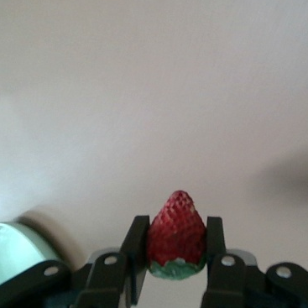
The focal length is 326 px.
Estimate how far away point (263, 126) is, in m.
0.220
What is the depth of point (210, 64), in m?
0.230
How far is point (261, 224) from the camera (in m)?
0.240
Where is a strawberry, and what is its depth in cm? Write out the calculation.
Pixel: (176, 235)
Opposite edges: (176, 191), (176, 279)
Size in the image = 279 - 191 = 88 px
Real size ~ 3.6 cm
Depth = focal length * real size / size in the image = 326 * 3.6 / 88 = 13.3 cm
